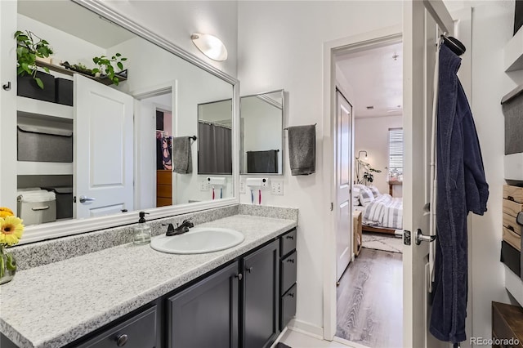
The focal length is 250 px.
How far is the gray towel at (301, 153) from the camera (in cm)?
182.5
